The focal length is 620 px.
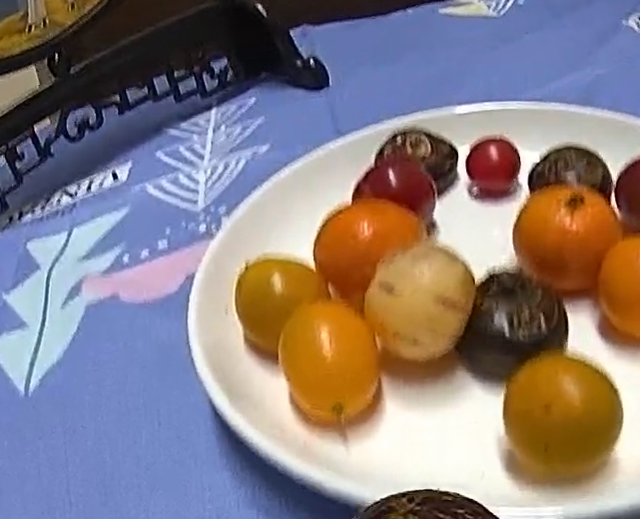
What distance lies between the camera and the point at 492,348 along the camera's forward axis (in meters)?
0.198

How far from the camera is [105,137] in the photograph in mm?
506

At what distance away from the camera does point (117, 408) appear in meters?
0.260

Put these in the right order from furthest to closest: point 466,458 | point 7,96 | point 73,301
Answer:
point 7,96 > point 73,301 > point 466,458

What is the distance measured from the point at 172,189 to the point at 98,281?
10.0cm

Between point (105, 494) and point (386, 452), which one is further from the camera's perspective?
point (105, 494)

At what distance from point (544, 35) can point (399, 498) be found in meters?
0.514

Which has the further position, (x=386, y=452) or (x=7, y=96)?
(x=7, y=96)

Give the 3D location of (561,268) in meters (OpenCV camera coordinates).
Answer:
(0.091, 0.002, 0.222)

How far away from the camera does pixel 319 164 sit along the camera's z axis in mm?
321

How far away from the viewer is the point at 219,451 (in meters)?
0.225

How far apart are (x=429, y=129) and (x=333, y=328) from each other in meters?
0.174

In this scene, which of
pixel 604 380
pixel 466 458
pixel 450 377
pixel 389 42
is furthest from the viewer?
pixel 389 42

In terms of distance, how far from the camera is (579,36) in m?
0.498

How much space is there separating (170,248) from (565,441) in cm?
26.2

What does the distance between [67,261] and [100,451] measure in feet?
0.580

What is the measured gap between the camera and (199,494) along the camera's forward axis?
21.0cm

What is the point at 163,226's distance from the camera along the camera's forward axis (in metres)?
0.382

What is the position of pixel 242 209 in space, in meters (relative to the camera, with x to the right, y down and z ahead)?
(-0.037, -0.025, 0.292)

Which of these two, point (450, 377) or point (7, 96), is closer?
point (450, 377)

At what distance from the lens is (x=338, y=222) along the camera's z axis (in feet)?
0.788

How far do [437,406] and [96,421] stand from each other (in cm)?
15.3

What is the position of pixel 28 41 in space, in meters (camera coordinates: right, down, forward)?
(-0.234, -0.181, 0.429)
